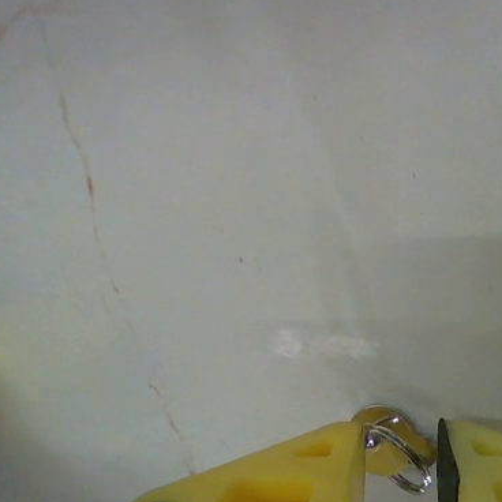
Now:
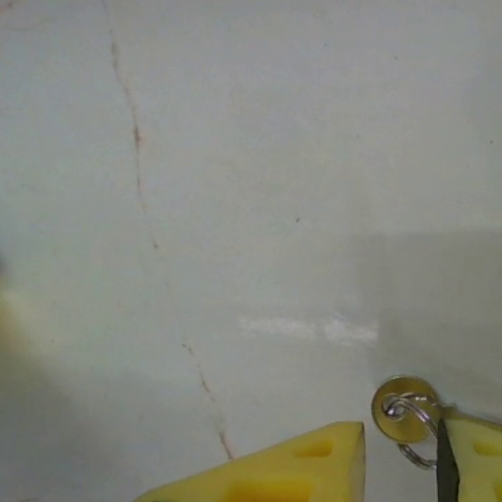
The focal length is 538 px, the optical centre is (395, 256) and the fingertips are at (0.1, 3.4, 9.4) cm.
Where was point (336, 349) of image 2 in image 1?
[308, 371]
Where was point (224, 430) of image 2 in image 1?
[195, 464]
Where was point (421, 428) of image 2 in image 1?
[400, 457]
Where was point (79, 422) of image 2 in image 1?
[57, 463]
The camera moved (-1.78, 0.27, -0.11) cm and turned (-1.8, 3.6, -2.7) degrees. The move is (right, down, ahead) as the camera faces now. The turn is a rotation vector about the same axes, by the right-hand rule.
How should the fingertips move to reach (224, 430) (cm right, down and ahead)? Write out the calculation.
Match in image 1: (195, 464)
Lens distortion: small
With the camera's turn undone = (195, 464) rotated by (1.8, -3.6, 2.7) degrees = (149, 439)
Parallax in x = 149 - 224 = -75 px
Pixels from centre = 149 - 395 = -246 px
Depth = (focal length * move right - pixels from centre * move ahead) / parallax = (538 * (-1.78) - (-246) * (-0.11)) / (-75) = (-957.64 - 27.06) / (-75) = -984.7 / (-75) = 13.1 cm
Right of the camera = (x - centre x) * depth / focal length = (224 - 395) * 13.1 / 538 = -4.2 cm
Down from the camera = (y - centre y) * depth / focal length = (430 - 256) * 13.1 / 538 = 4.2 cm
Offset = (right, down, depth) - fingertips = (-4.2, 4.2, 13.1) - (0.1, 3.4, 9.4) = (-4.3, 0.8, 3.7) cm
Is that point where the fingertips would close? no
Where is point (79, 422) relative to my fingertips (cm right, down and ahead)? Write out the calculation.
Match in image 1: (57, 463)
Lens distortion: small
With the camera's turn undone = (57, 463) rotated by (1.8, -3.6, 2.7) degrees = (3, 435)
Parallax in x = 3 - 79 = -76 px
Pixels from centre = 3 - 395 = -392 px
Depth = (focal length * move right - pixels from centre * move ahead) / parallax = (538 * (-1.78) - (-392) * (-0.11)) / (-76) = (-957.64 - 43.12) / (-76) = -1000.76 / (-76) = 13.2 cm
Right of the camera = (x - centre x) * depth / focal length = (79 - 395) * 13.2 / 538 = -7.8 cm
Down from the camera = (y - centre y) * depth / focal length = (422 - 256) * 13.2 / 538 = 4.1 cm
Offset = (right, down, depth) - fingertips = (-7.8, 4.1, 13.2) - (0.1, 3.4, 9.4) = (-7.9, 0.7, 3.8) cm
Is that point where the fingertips would close? no
